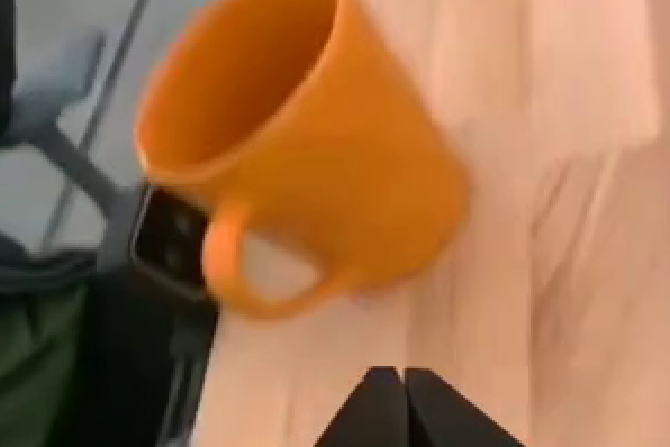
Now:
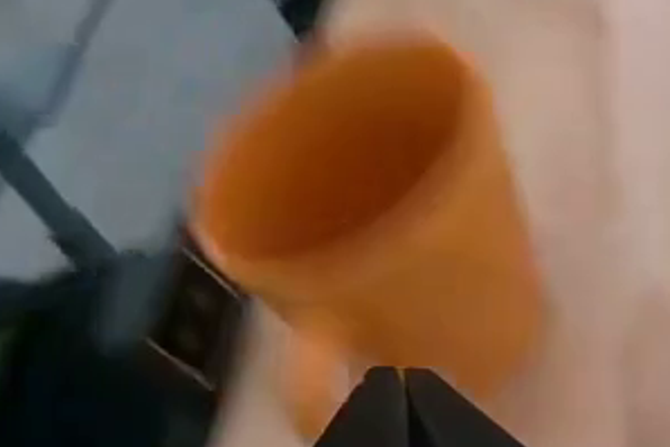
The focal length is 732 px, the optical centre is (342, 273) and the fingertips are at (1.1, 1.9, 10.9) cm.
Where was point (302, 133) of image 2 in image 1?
[220, 57]
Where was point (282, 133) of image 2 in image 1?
[203, 59]
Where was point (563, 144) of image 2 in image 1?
[492, 43]
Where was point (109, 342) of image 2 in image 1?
[104, 263]
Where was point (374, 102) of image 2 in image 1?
[274, 19]
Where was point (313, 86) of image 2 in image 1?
[222, 13]
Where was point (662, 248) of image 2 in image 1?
[565, 119]
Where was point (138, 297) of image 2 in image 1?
[124, 224]
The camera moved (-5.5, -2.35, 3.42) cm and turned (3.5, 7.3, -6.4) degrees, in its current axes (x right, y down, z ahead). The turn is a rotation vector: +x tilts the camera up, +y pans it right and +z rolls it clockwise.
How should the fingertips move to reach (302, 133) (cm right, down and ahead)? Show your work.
In image 1: (220, 57)
Lens distortion: small
Without the rotation = (220, 57) rotated by (-3.5, -7.3, 6.4) degrees = (148, 82)
Shift in x = 148 - 302 = -154 px
Pixels from centre = 148 - 342 = -194 px
Depth = (focal length * move right - pixels from centre * move ahead) / shift = (732 * (-5.5) - (-194) * 3.42) / (-154) = (-4026 - (-663.48)) / (-154) = -3362.52 / (-154) = 21.8 cm
Right of the camera = (x - centre x) * depth / focal length = (302 - 342) * 21.8 / 732 = -1.2 cm
Down from the camera = (y - centre y) * depth / focal length = (133 - 273) * 21.8 / 732 = -4.2 cm
From the fingertips = (right, down, depth) - fingertips = (-1.2, -4.2, 21.8) - (1.1, 1.9, 10.9) = (-2.3, -6.1, 10.9) cm
Would the fingertips close on that exact spot? no
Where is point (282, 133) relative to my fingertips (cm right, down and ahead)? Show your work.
In image 1: (203, 59)
Lens distortion: small
Without the rotation = (203, 59) rotated by (-3.5, -7.3, 6.4) degrees = (130, 81)
Shift in x = 130 - 282 = -152 px
Pixels from centre = 130 - 342 = -212 px
Depth = (focal length * move right - pixels from centre * move ahead) / shift = (732 * (-5.5) - (-212) * 3.42) / (-152) = (-4026 - (-725.04)) / (-152) = -3300.96 / (-152) = 21.7 cm
Right of the camera = (x - centre x) * depth / focal length = (282 - 342) * 21.7 / 732 = -1.8 cm
Down from the camera = (y - centre y) * depth / focal length = (133 - 273) * 21.7 / 732 = -4.2 cm
From the fingertips = (right, down, depth) - fingertips = (-1.8, -4.2, 21.7) - (1.1, 1.9, 10.9) = (-2.9, -6.1, 10.8) cm
Would the fingertips close on that exact spot? no
